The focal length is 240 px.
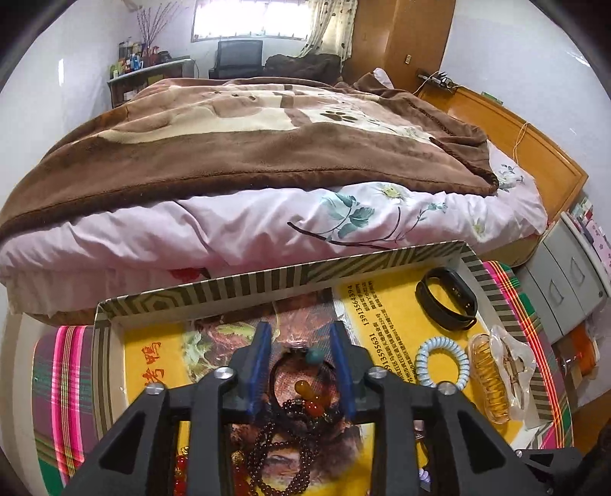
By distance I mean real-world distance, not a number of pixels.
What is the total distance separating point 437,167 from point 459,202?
0.189 meters

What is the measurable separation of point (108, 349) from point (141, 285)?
228mm

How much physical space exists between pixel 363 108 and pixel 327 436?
3.960 ft

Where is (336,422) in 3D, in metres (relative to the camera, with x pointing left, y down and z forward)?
(-0.021, 0.095, 0.120)

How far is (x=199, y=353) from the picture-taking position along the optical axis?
137 mm

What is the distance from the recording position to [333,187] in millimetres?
383

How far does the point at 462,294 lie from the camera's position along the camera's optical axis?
0.182 m

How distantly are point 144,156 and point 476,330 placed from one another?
1.957ft

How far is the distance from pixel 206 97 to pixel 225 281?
2.812 feet

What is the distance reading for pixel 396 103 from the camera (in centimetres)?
107.3

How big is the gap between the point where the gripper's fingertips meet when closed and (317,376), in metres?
0.037

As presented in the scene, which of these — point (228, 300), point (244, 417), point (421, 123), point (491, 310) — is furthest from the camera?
point (421, 123)

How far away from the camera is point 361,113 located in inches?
31.65

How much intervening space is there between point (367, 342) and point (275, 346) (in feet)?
0.215

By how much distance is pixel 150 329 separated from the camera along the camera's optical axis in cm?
14.0

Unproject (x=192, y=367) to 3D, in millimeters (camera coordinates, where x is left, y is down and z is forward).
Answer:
(71, 65, 131)

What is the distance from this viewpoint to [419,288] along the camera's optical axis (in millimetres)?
189

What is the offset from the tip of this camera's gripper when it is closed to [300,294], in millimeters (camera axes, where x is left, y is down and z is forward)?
(1, -14, 44)

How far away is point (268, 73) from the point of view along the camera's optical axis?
4.945 feet

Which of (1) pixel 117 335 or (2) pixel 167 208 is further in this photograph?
(2) pixel 167 208

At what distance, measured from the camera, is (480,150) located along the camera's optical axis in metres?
0.719

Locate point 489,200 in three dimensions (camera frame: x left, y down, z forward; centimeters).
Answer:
(-56.3, -20.1, 52.0)

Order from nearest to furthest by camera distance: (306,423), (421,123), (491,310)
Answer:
(306,423)
(491,310)
(421,123)

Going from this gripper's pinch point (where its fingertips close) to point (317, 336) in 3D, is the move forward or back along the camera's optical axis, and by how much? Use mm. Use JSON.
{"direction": "forward", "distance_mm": 27}

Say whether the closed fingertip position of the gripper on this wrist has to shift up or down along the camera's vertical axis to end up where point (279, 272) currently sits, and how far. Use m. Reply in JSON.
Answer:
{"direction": "up", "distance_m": 0.031}

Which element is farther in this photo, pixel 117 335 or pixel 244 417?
pixel 117 335

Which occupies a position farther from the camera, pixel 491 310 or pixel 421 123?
pixel 421 123
